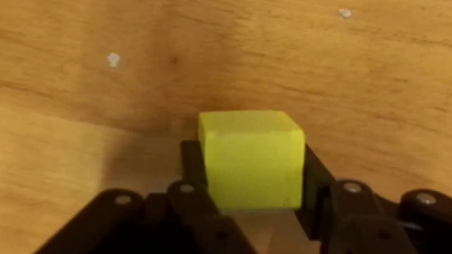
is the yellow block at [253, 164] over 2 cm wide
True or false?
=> True
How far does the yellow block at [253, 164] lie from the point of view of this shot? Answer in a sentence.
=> The image puts the yellow block at [253, 164] at a depth of 14.6 cm.
